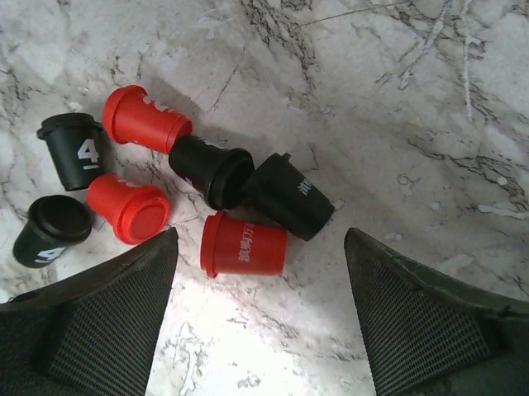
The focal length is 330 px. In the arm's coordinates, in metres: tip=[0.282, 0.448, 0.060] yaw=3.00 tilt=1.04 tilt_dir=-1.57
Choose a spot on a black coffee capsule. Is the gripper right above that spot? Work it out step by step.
Black coffee capsule: pixel (278, 190)
Spot straight below the gripper: (261, 239)
Error right in the picture ≈ 0.009 m
Error up in the picture ≈ 0.023 m
Picture right, in the arm's axes = (cos(yaw), sin(yaw)) = (cos(3.00), sin(3.00)) = (-0.990, 0.141)
Picture up, in the arm's axes = (-sin(yaw), cos(yaw)) = (-0.141, -0.990)
Move = error right × picture right + error up × picture up = 0.009 × (-0.990, 0.141) + 0.023 × (-0.141, -0.990) = (-0.012, -0.022) m
Target = tip + move = (0.282, 0.448) + (-0.012, -0.022) = (0.270, 0.426) m
Distance to move = √((-0.012)² + (-0.022)²) = 0.025 m
Lined up (within 0.02 m)? 0.025 ≥ 0.02, so no
